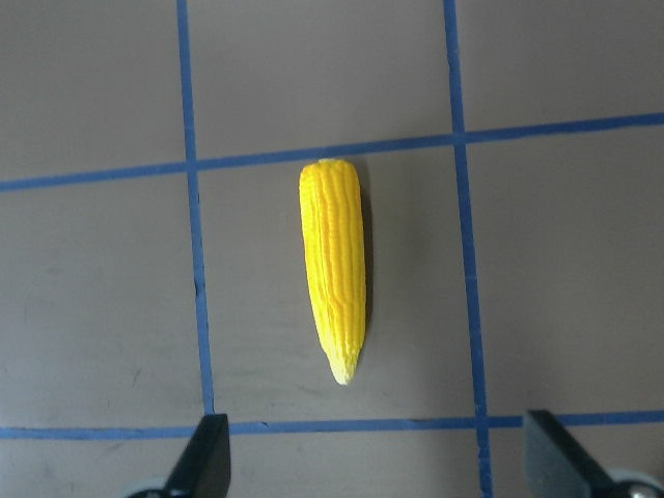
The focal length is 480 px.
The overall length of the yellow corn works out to 18.6 centimeters.
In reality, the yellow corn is 4.7 centimeters wide.
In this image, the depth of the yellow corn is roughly 38.5 centimeters.
